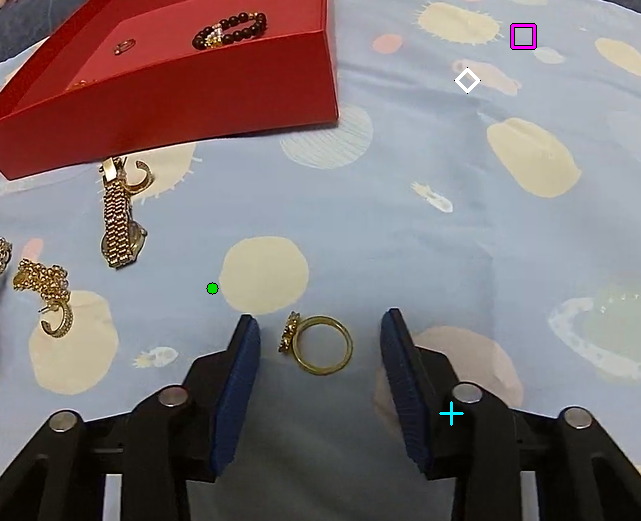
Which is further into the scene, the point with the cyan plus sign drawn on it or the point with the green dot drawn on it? The point with the green dot drawn on it.
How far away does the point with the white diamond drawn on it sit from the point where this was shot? Approx. 186 millimeters.
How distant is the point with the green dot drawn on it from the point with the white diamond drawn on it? Approx. 171 millimeters.
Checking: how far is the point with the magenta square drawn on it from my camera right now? Approx. 212 millimeters.
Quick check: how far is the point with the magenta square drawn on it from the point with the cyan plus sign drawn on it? Approx. 262 millimeters.
